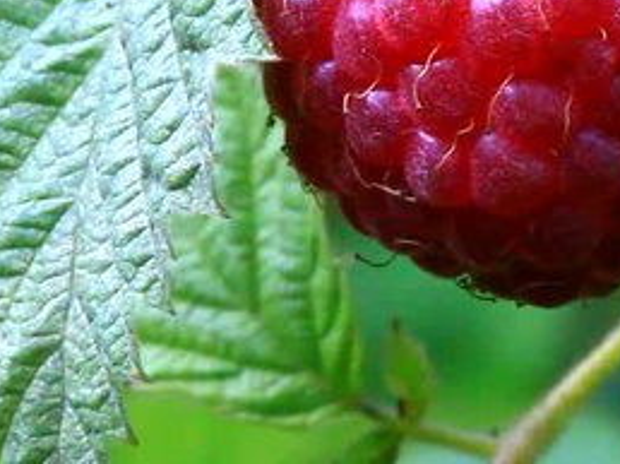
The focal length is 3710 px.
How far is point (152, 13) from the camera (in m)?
0.166
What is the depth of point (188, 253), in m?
0.206
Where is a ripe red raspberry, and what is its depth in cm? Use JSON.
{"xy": [493, 44], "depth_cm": 15.7}
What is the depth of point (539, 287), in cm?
16.3
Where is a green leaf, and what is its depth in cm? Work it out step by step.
Location: (255, 284)
Edge pixels: (241, 68), (267, 419)
Size in pixels = sqrt((267 - 241)**2 + (419 - 68)**2) = 352 px
Actual size ~ 1.9 cm
Depth = focal length * actual size / size in pixels = 3710 * 1.9 / 352 = 20.0 cm
